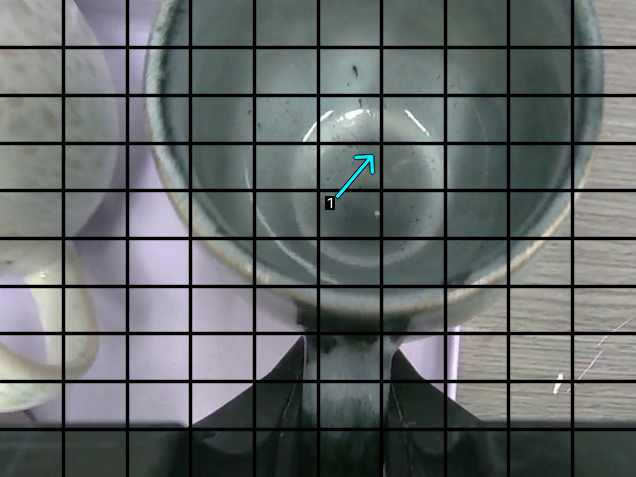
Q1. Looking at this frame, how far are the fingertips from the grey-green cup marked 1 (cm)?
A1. Around 5.9 cm.

